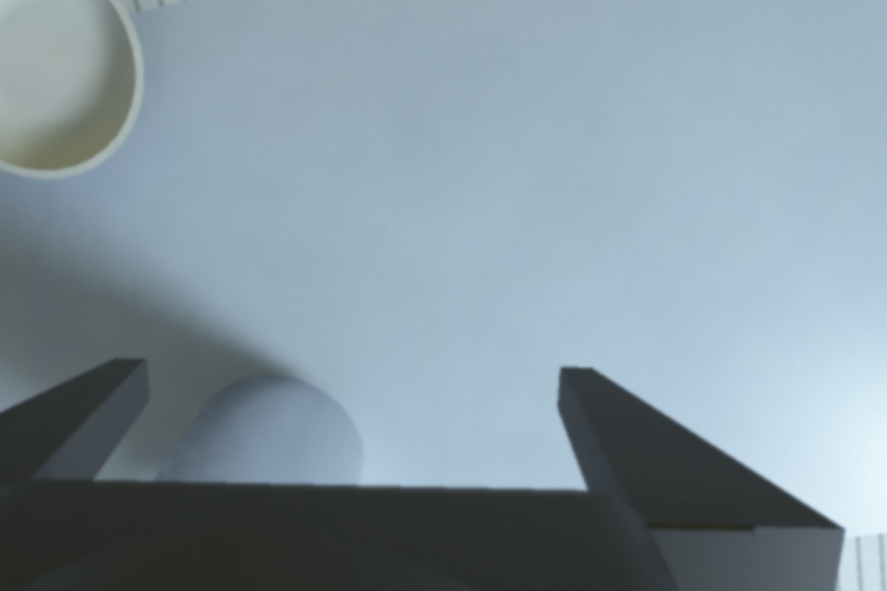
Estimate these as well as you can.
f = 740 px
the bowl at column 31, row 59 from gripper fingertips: 19.1 cm
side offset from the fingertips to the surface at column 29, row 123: left: 13.0 cm
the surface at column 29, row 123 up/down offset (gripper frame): up: 4.3 cm
